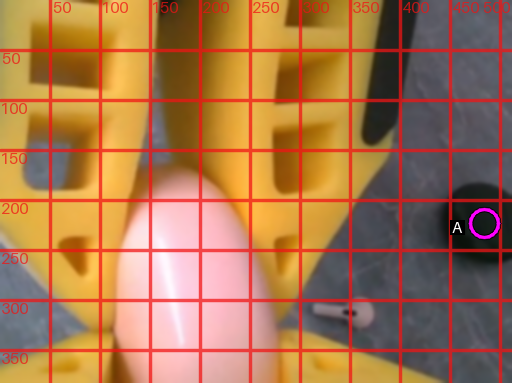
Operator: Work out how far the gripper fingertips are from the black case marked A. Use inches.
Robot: Approximately 12.3 inches.
